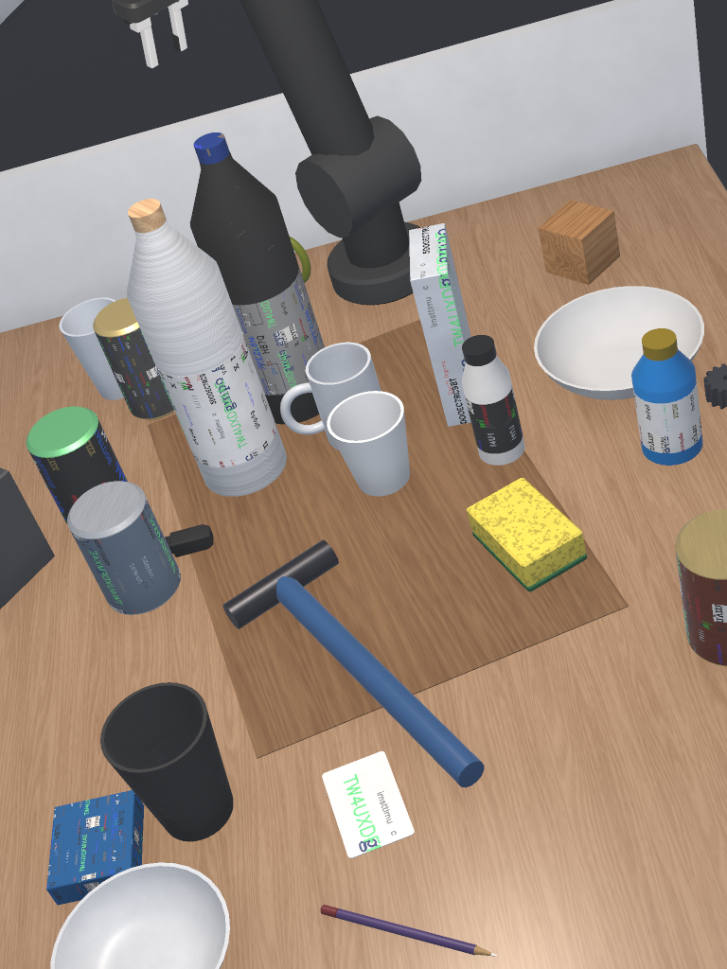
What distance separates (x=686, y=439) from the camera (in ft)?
4.249

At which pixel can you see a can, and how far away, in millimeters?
(72, 454), 1370 millimeters

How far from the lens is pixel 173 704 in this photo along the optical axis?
3.669ft

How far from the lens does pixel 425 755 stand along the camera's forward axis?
1137 millimetres

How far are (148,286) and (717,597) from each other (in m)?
0.564

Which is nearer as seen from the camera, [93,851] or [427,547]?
[93,851]

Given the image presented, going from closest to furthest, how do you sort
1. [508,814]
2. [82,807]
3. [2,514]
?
[508,814]
[82,807]
[2,514]

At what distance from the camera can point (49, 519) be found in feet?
4.827

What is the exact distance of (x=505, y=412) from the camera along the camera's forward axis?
4.357 feet

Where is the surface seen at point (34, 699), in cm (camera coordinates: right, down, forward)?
(-29.6, 19.4, 128.5)

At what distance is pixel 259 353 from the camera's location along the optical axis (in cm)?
143.1

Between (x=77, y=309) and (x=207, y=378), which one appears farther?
(x=77, y=309)

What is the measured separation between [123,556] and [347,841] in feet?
1.137

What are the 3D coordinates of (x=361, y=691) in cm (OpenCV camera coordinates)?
(-0.2, 17.4, 120.0)

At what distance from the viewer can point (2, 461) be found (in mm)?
1565

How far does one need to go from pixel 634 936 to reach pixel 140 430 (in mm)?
800

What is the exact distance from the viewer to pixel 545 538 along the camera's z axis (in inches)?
48.47

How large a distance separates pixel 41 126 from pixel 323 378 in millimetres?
2932
